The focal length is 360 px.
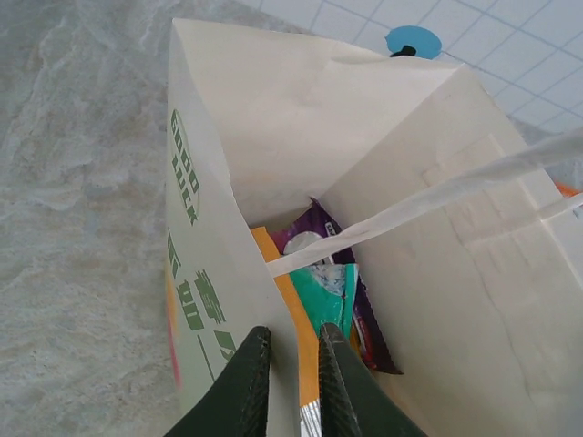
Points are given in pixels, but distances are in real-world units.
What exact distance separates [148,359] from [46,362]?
7.5 cm

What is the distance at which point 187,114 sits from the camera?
12.1cm

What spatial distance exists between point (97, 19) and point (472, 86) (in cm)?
41.7

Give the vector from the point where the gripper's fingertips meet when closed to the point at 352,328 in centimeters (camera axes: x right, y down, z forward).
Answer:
(4.4, 4.6, 16.5)

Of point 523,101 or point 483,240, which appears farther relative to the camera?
point 523,101

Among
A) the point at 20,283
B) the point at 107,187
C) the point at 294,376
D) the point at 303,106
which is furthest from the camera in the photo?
the point at 107,187

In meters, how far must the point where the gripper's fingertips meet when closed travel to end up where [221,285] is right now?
0.040

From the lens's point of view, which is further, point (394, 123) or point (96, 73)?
point (96, 73)

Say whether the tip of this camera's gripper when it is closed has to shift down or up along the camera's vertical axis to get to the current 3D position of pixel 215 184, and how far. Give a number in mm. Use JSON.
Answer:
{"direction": "up", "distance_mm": 44}

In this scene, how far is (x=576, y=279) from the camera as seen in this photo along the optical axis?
13.9 centimetres

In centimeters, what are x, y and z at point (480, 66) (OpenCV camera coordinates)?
(30.3, -24.4, 56.2)

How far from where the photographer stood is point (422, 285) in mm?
210

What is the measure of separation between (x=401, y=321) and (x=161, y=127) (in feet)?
0.994

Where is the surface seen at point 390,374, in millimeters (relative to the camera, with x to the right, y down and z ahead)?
(73, 112, 259)

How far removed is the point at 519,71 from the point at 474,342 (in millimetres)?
551

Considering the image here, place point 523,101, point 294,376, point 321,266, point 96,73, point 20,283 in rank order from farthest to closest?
point 523,101
point 96,73
point 20,283
point 321,266
point 294,376

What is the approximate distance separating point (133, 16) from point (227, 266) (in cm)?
42.1

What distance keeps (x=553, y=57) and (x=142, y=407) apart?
2.291 ft

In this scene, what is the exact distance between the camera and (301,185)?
238mm

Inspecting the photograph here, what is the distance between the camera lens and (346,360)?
0.072 m

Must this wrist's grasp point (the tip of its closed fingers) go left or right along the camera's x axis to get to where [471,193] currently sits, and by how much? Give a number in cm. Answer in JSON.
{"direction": "right", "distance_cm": 8.3}

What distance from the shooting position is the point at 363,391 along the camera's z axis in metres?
0.061

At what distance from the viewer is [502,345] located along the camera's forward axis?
0.172 m

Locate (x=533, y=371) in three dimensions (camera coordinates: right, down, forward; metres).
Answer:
(0.111, 0.069, 0.161)

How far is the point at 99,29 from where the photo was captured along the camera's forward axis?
15.40 inches

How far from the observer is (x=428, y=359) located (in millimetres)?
221

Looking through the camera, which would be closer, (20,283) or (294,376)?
(294,376)
